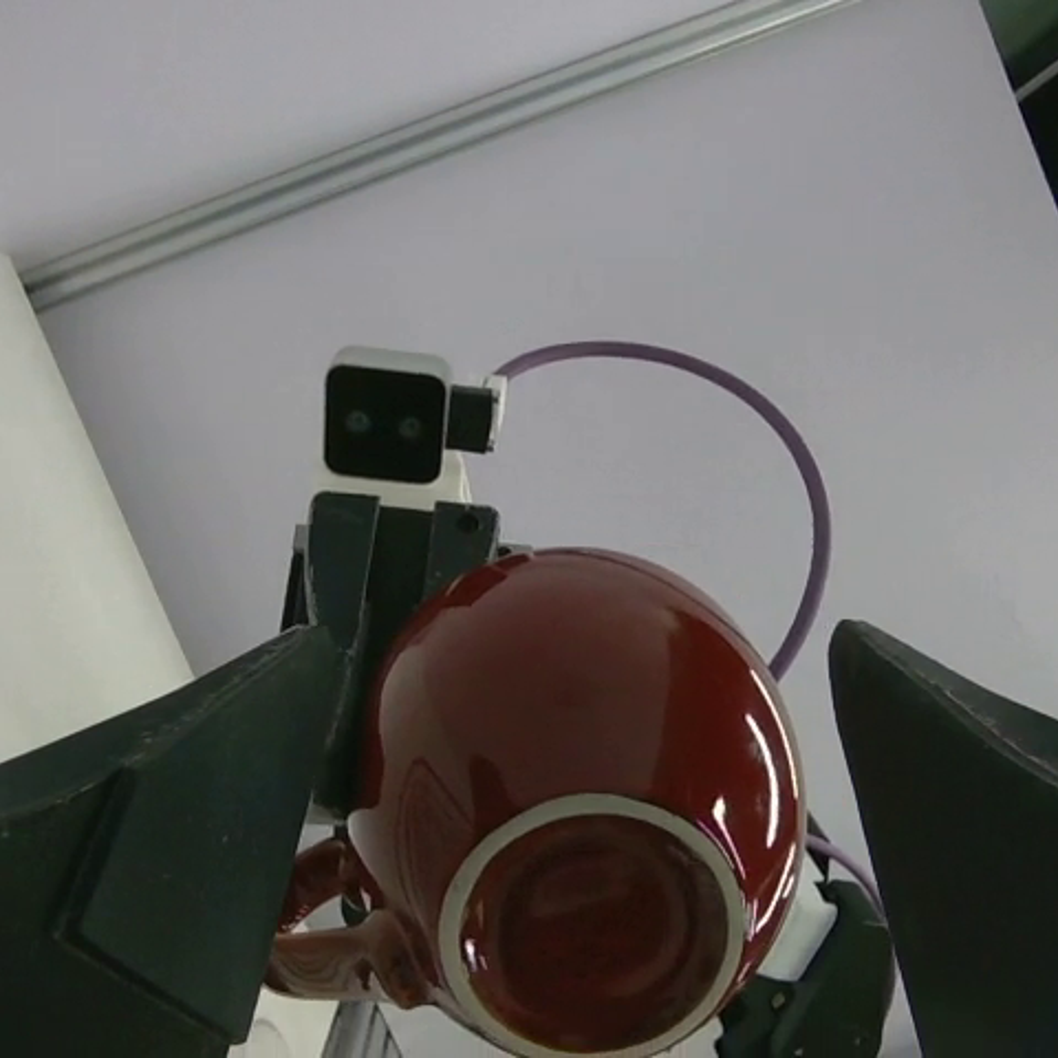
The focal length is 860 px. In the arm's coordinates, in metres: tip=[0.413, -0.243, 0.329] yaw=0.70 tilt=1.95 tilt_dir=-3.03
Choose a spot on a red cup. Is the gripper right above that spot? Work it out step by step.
Red cup: pixel (571, 849)
Spot straight below the gripper: left of the picture
Gap right in the picture ≈ 0.033 m
Gap up in the picture ≈ 0.009 m
Picture right, in the arm's axes = (cos(yaw), sin(yaw)) = (cos(0.70), sin(0.70)) = (0.765, 0.644)
Picture up, in the arm's axes = (-sin(yaw), cos(yaw)) = (-0.644, 0.765)
Move = gap right × picture right + gap up × picture up = 0.033 × (0.765, 0.644) + 0.009 × (-0.644, 0.765) = (0.019, 0.028) m
Goal = tip + move = (0.413, -0.243) + (0.019, 0.028) = (0.432, -0.215) m
Distance to move = √(0.019² + 0.028²) = 0.034 m
Lined up (within 0.02 m)? 0.034 ≥ 0.02, so no
